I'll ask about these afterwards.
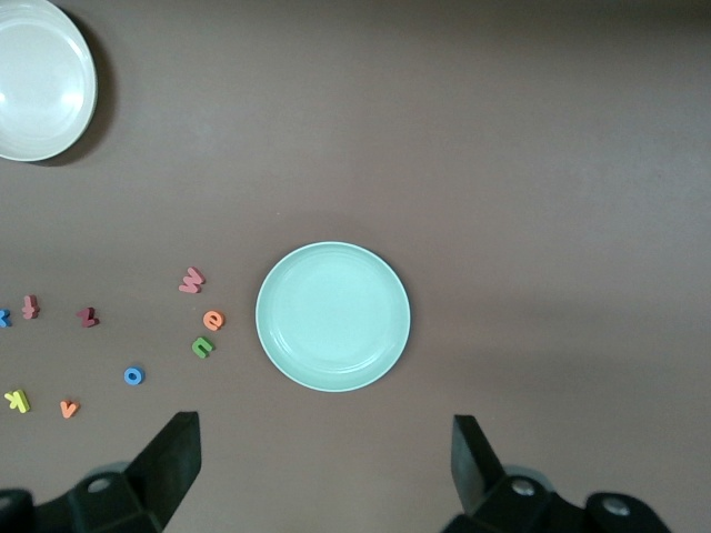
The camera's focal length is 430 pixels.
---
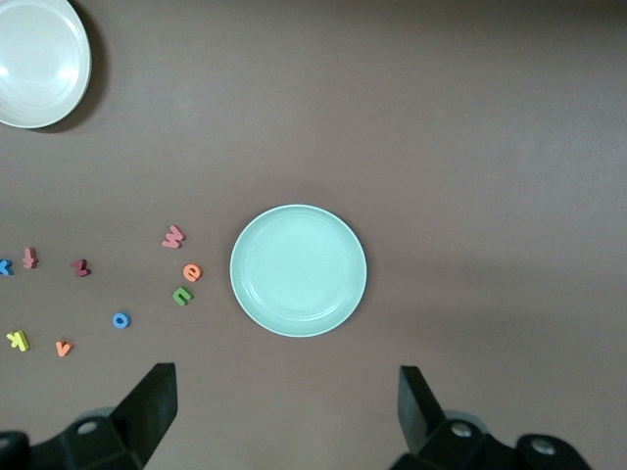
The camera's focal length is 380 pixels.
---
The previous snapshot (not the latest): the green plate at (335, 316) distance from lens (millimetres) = 572
